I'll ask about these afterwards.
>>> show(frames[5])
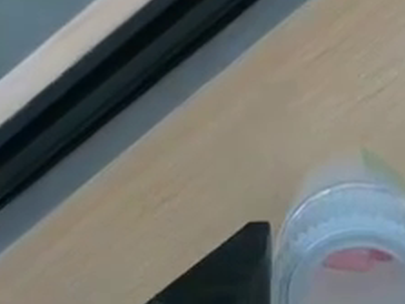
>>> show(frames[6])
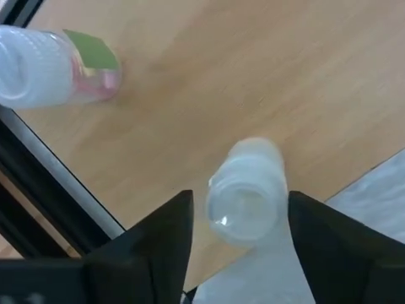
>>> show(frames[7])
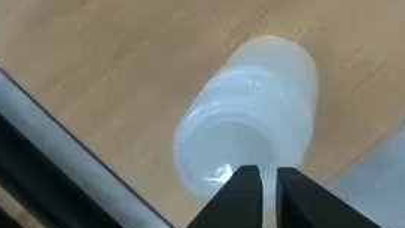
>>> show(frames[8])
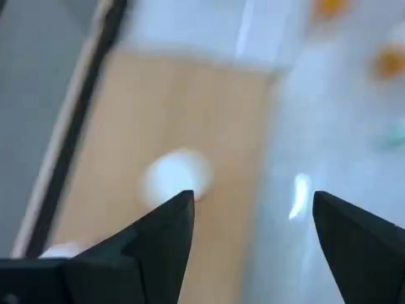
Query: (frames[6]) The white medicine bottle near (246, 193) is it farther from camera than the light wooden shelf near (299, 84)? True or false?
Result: False.
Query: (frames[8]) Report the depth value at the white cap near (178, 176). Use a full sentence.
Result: In camera coordinates, the white cap near (178, 176) has a depth of 24.2cm.
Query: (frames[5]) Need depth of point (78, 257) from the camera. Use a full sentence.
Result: The depth of point (78, 257) is 20.7cm.
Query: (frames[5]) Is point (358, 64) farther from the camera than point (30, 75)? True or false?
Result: False.
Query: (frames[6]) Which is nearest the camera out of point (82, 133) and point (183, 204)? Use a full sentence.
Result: Of point (82, 133) and point (183, 204), the shallower in depth is point (183, 204).
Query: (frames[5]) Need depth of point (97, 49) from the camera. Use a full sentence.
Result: Looking through the camera, point (97, 49) is about 21.9cm away.
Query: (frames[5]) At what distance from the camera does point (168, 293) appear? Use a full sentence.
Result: Point (168, 293) is at a depth of 7.8cm.
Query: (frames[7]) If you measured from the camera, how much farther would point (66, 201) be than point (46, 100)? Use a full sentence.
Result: The camera's distance to point (66, 201) is greater than its distance to point (46, 100) by 4.7cm.
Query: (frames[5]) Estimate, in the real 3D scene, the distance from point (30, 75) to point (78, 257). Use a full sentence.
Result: The distance of point (30, 75) from point (78, 257) is about 7.2cm.
